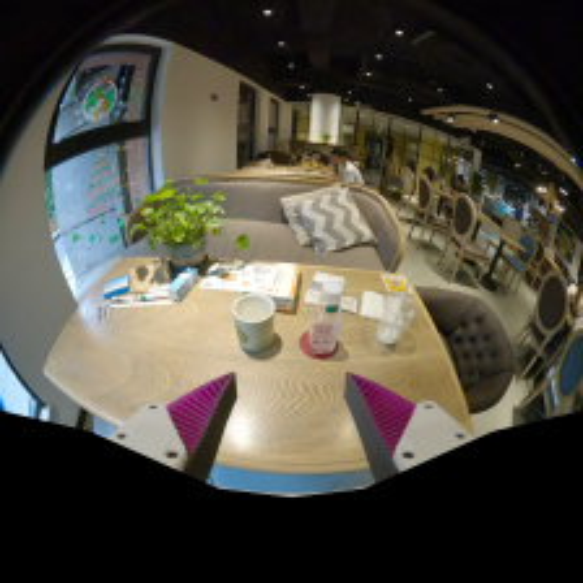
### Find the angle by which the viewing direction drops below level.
38°

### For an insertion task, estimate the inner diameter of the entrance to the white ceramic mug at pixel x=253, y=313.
78 millimetres

